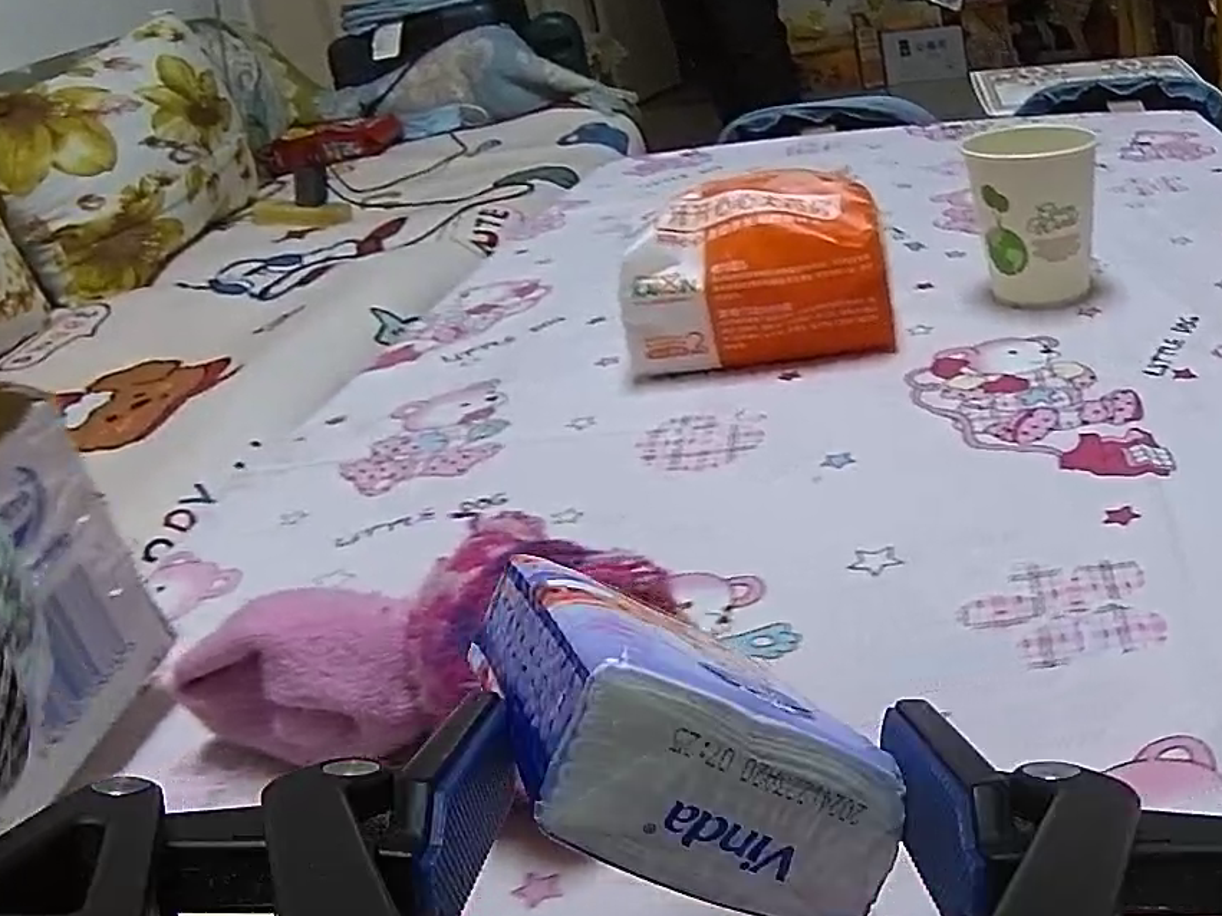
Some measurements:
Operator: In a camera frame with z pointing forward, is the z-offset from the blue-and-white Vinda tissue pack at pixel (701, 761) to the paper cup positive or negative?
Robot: positive
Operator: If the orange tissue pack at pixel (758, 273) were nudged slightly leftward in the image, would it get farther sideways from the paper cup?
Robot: yes
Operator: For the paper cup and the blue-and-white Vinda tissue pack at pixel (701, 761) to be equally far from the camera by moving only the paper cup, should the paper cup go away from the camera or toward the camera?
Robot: toward the camera
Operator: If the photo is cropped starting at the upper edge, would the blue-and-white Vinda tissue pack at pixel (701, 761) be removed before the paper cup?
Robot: no
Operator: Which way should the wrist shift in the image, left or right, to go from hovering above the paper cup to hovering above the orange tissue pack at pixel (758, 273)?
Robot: left
